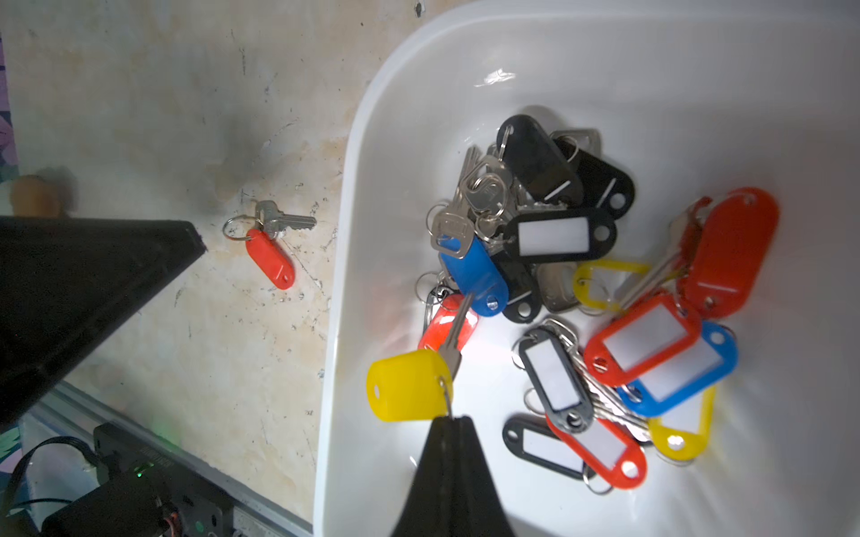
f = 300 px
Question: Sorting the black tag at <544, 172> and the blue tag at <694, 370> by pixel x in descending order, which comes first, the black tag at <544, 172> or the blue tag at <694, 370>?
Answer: The blue tag.

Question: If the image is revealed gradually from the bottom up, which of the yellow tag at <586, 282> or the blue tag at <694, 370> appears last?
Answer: The yellow tag.

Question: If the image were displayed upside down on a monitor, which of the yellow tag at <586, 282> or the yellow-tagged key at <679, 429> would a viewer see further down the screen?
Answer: The yellow tag.

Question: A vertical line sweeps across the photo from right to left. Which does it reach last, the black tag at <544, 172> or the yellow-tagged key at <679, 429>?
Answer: The black tag.

